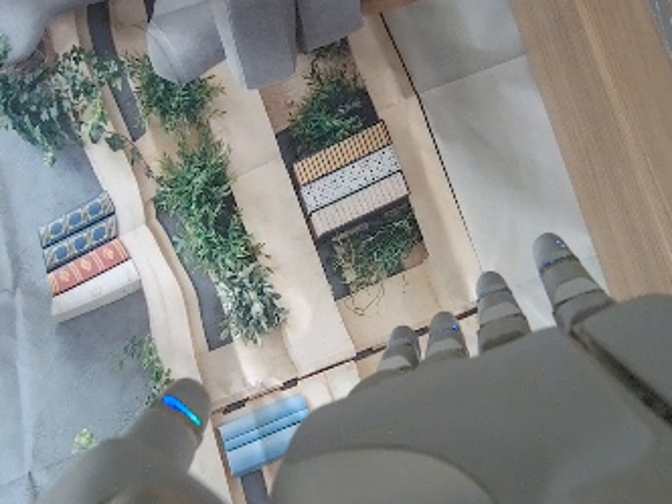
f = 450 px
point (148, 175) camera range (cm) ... 61.0
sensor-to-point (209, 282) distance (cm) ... 60.5
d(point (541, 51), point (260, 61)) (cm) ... 33.0
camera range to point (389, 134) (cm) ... 53.0
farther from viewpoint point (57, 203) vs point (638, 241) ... point (57, 203)
